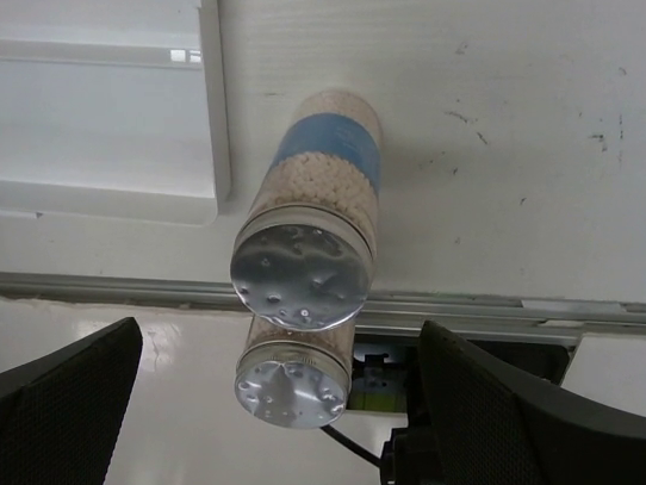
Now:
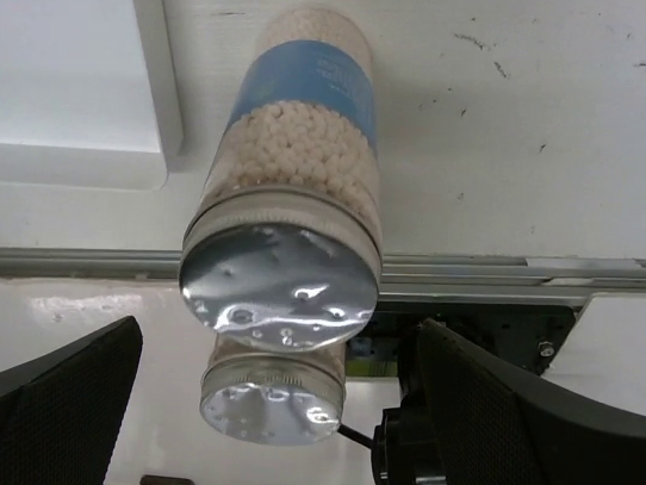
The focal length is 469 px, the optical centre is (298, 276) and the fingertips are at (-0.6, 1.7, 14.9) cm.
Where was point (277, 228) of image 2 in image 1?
[299, 228]
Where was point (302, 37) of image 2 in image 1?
[326, 111]
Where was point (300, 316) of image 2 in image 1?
[315, 298]
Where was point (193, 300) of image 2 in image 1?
[239, 285]
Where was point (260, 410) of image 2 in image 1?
[283, 388]
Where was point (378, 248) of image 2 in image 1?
[371, 252]
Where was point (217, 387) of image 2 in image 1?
[250, 365]
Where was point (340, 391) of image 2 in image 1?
[346, 377]
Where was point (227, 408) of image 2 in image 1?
[256, 385]
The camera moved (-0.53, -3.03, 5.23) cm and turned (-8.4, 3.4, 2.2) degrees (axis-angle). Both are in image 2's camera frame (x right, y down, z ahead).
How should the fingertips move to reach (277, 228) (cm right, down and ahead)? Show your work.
In image 1: (299, 228)
Lens distortion: small
With the camera's turn undone = (299, 228) rotated by (8.4, -3.4, -2.2) degrees = (268, 157)
Parallax in y = 157 - 228 = -71 px
Pixels from centre = 157 - 276 = -119 px
Depth = (focal length × move down - pixels from centre × move ahead) / parallax = (469 × (-3.03) - (-119) × 5.23) / (-71) = (-1421.07 - (-622.37)) / (-71) = -798.7 / (-71) = 11.2 cm
Right of the camera = (x - centre x) × depth / focal length = (277 - 298) × 11.2 / 469 = -0.5 cm
Down from the camera = (y - centre y) × depth / focal length = (228 - 276) × 11.2 / 469 = -1.1 cm
Offset = (right, down, depth) - fingertips = (-0.5, -1.1, 11.2) - (-0.6, 1.7, 14.9) = (0.1, -2.8, -3.7) cm
Would the fingertips close on that exact spot? no
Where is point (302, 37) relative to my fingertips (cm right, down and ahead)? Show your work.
In image 1: (326, 111)
Lens distortion: small, but the point shifts too little to triangulate reliably
Depth ≈ 18.9 cm
Right of the camera = (x - centre x) × depth / focal length = (302 - 298) × 18.9 / 469 = 0.2 cm
Down from the camera = (y - centre y) × depth / focal length = (37 - 276) × 18.9 / 469 = -9.6 cm
Offset = (right, down, depth) - fingertips = (0.2, -9.6, 18.9) - (-0.6, 1.7, 14.9) = (0.8, -11.3, 4.0) cm
Would the fingertips close on that exact spot? no
